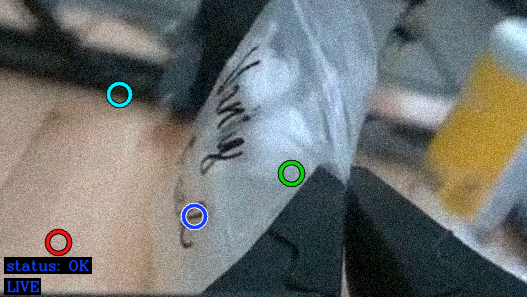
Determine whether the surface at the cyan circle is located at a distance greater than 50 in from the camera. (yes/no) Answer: No
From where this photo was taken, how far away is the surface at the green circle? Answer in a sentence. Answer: The surface at the green circle sits about 4.6 in away.
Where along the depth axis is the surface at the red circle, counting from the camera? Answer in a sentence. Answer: It's about 17.1 in away.
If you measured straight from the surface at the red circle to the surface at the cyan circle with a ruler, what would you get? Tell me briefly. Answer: Close to 8.4 in.
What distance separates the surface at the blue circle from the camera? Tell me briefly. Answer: Looks like 4.8 in.
